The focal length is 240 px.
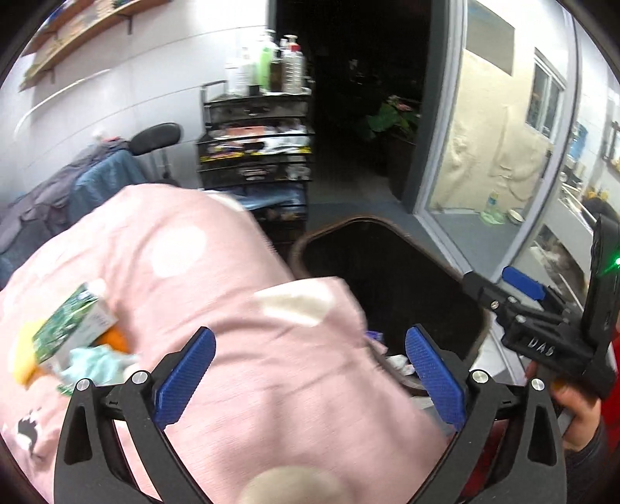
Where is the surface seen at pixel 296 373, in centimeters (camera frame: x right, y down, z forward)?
(-1.1, 8.1, 15.8)

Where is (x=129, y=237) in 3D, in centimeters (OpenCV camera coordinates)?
(-25.0, -3.1, 25.7)

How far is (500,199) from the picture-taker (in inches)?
62.53

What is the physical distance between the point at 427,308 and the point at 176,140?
122.2 cm

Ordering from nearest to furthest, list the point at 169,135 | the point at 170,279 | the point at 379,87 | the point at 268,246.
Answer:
the point at 170,279
the point at 268,246
the point at 169,135
the point at 379,87

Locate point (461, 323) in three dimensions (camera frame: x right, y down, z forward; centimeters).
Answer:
(24.5, 10.4, 32.4)

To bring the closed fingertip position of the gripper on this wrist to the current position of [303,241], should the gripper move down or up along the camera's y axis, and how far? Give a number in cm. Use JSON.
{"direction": "up", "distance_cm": 6.3}

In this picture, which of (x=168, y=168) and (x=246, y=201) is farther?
(x=168, y=168)

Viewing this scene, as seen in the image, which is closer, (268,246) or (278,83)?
(268,246)

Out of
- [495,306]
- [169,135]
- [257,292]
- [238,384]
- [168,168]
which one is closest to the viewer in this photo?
[495,306]

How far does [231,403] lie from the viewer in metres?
0.136

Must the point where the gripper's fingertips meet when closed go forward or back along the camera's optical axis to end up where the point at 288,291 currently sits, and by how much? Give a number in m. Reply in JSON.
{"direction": "forward", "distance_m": 0.077}

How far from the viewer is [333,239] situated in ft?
1.343

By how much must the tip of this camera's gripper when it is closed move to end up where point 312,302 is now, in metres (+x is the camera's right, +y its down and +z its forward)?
(0.002, 0.003, 0.083)

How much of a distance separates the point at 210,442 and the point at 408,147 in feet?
6.533

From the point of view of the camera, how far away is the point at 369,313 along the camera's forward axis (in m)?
0.553

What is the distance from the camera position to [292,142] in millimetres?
623

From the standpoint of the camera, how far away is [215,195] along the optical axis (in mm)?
407

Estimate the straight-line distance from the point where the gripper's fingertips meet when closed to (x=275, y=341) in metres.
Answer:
0.060

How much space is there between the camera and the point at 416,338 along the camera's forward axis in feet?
0.327

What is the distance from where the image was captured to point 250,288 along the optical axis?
217 millimetres

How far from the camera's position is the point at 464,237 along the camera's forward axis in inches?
54.96

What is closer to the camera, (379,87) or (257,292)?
(257,292)

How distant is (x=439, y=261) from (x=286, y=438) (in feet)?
1.108

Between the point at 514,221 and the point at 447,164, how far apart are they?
1117mm

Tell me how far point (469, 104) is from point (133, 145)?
1.959 meters

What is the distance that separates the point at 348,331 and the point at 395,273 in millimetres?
253
